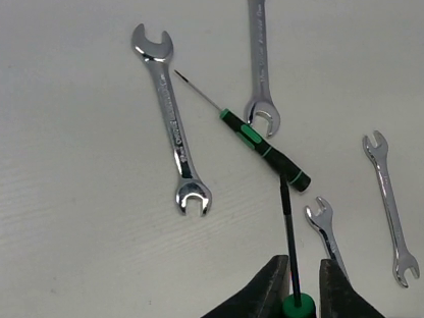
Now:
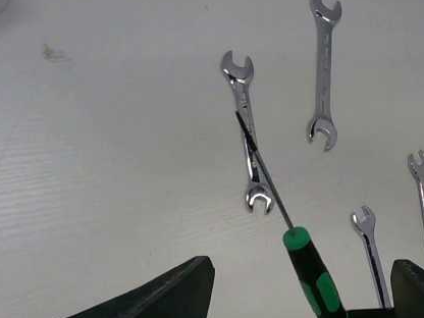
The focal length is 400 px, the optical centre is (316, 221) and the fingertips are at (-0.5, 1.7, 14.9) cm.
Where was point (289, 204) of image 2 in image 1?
[231, 201]
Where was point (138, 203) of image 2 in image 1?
[33, 215]
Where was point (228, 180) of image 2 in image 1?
[152, 179]
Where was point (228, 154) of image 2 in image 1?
[149, 147]
